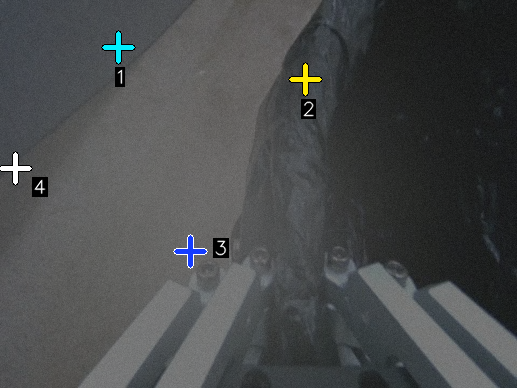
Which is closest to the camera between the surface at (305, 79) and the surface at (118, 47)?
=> The surface at (305, 79)
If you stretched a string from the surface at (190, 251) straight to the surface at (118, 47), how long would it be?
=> 33.5 cm
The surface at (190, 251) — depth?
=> 41.7 cm
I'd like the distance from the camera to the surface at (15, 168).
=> 42.4 cm
